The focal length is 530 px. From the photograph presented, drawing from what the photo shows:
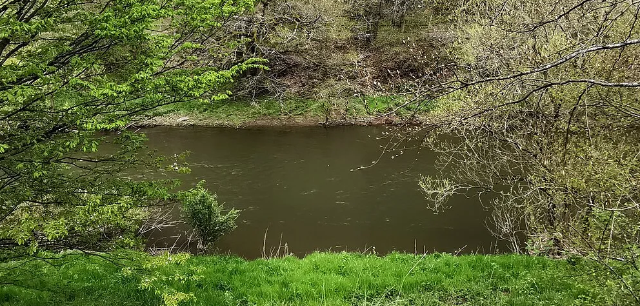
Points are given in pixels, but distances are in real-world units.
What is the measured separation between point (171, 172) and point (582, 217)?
1225 centimetres

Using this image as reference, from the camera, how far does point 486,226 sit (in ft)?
36.4

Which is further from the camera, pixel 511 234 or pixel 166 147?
pixel 166 147

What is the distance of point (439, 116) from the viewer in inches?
211

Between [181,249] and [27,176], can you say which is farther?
[181,249]

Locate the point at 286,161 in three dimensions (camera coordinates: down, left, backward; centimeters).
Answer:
(23, 105, -1708)

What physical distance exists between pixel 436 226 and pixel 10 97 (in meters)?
9.16

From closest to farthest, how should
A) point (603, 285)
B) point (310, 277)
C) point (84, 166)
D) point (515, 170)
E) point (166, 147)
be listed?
point (603, 285)
point (84, 166)
point (310, 277)
point (515, 170)
point (166, 147)

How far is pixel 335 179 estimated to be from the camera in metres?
15.3

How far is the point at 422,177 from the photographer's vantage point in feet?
41.0

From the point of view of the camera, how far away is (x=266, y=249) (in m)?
11.3

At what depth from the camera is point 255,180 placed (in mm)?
15444

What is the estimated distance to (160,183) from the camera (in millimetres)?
6717

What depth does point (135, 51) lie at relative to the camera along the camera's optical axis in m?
6.02

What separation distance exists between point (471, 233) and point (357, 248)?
2.53 metres

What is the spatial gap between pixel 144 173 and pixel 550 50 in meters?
9.27

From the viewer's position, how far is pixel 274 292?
319 inches

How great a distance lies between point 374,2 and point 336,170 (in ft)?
39.5

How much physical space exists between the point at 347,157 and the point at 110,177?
1136cm

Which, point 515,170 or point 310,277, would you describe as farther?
point 515,170

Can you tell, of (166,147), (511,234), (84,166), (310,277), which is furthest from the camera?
(166,147)

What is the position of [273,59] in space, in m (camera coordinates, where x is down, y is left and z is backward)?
(-4.21, 2.03, -23.29)

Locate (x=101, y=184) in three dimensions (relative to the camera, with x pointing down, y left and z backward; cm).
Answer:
(35, 253, -625)
